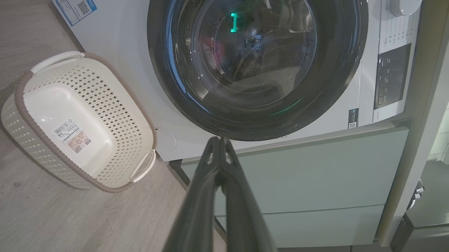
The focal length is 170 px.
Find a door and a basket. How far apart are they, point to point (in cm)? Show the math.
Door: pixel (336, 88), depth ≈ 40.3 cm
Basket: pixel (115, 105), depth ≈ 49.3 cm
Difference in the image plane ≈ 57.6 cm
Depth difference = 49.3 - 40.3 = 9.0 cm
Straight-line distance = √(difference in the image plane² + depth difference²) = √(57.6² + 9.0²) = 58.3 cm
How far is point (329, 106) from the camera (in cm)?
42.7
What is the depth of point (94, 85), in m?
0.46
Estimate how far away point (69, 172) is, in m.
0.32
